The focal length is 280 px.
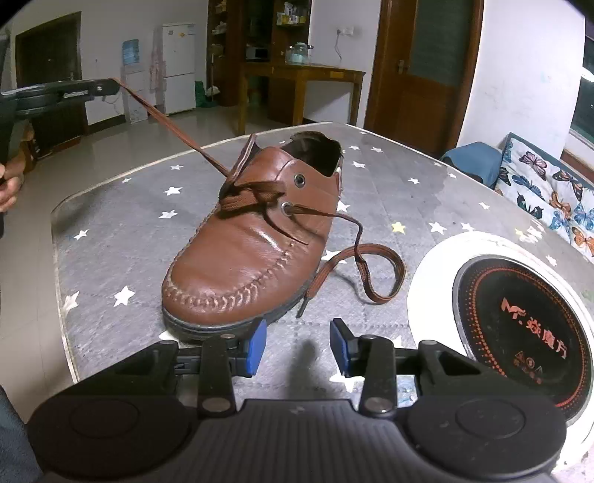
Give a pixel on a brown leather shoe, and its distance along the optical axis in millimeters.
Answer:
[256,238], 200 millimeters

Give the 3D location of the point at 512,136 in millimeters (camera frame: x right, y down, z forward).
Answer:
(1410, -795, 1263)

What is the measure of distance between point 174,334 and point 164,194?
0.736ft

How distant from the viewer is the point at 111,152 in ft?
7.504

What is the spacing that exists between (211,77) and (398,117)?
122.63 inches

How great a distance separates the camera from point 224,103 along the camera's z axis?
12.017ft

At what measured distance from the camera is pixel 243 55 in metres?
3.249

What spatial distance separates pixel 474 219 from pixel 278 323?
1.121 ft

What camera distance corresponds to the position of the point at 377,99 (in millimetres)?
2022

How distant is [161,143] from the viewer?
7.868 feet

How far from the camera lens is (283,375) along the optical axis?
0.173 meters

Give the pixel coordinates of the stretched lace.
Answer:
[175, 130]

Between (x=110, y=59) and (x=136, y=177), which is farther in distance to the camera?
(x=110, y=59)

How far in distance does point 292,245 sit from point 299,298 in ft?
0.136

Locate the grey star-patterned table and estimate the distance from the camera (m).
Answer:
[111,208], 0.306 m

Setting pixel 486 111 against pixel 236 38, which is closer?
pixel 486 111

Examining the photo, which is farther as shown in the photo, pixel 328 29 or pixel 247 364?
pixel 328 29

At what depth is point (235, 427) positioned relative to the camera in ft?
0.156

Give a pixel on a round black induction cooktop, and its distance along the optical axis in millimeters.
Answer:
(520, 327), 212 millimeters

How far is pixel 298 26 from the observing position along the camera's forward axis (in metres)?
2.252

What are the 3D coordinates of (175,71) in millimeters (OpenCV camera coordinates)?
(-1694, -2569, 2906)
